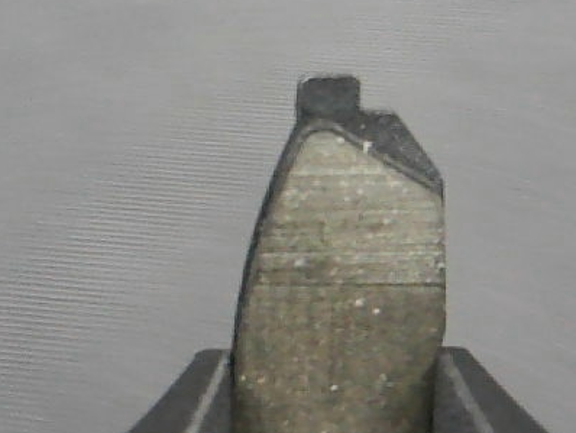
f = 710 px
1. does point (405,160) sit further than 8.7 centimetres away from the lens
Yes
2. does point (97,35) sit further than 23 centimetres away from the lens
Yes
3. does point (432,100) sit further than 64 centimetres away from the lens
No
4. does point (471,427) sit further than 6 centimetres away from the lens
Yes
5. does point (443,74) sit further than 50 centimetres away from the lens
No
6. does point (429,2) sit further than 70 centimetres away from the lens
No
